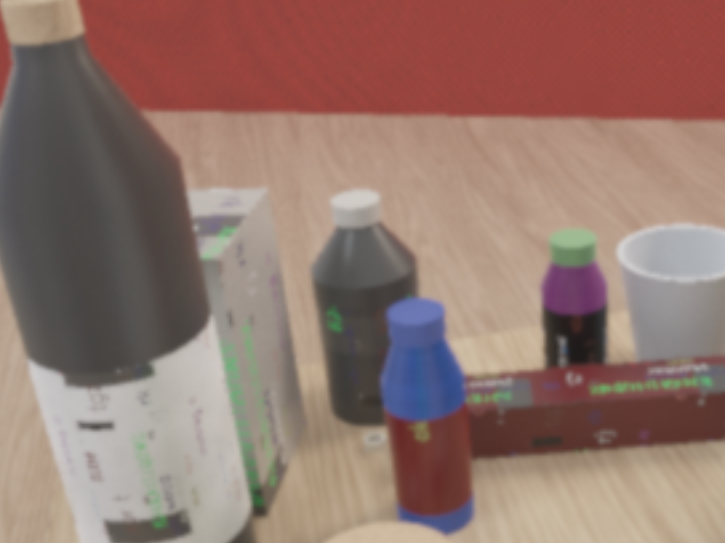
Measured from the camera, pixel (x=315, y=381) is 31 inches away.
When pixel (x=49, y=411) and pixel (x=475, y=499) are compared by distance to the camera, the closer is pixel (x=49, y=411).
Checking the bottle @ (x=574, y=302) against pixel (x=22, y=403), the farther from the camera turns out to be pixel (x=22, y=403).
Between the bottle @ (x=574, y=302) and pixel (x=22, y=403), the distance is 85 inches.
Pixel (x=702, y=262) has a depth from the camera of 29 inches.
